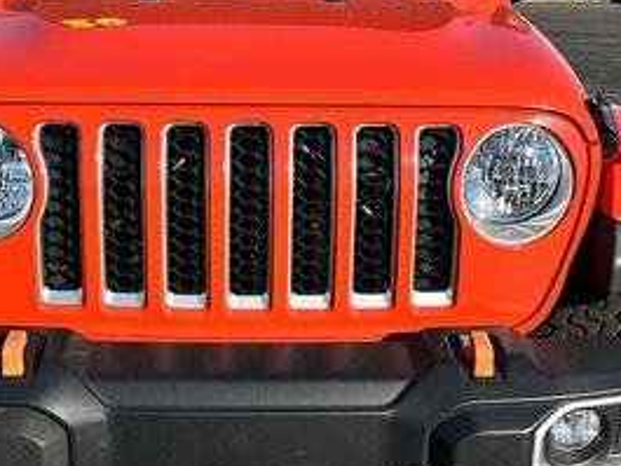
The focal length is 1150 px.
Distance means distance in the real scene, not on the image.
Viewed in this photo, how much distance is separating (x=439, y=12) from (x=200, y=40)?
0.81 m

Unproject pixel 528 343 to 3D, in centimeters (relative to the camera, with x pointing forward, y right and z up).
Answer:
(234, 44, -22)

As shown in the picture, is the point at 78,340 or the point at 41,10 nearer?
the point at 78,340

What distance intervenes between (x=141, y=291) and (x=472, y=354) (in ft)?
2.26

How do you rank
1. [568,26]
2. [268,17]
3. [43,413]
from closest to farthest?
[43,413], [268,17], [568,26]

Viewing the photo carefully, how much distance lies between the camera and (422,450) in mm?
2175

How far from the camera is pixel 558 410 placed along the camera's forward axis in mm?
2208

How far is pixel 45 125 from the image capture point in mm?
2281

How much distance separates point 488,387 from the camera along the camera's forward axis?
219 centimetres

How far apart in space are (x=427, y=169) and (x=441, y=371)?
0.42m

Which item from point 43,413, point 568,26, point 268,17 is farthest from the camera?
point 568,26

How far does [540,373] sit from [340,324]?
0.43 metres

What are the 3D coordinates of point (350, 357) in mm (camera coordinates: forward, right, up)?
(2260, 77, -244)

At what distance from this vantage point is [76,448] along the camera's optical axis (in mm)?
2127

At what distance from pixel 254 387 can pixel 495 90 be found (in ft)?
2.57

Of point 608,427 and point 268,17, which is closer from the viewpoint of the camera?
point 608,427

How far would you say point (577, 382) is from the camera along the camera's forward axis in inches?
87.7

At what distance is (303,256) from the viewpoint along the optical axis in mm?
2389

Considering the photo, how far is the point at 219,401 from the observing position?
214 centimetres

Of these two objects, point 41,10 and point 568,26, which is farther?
point 568,26

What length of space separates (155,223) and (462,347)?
2.18 ft

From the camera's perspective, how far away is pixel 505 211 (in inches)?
95.0

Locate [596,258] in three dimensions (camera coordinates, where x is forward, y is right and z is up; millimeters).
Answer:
(2502, 614, -56)
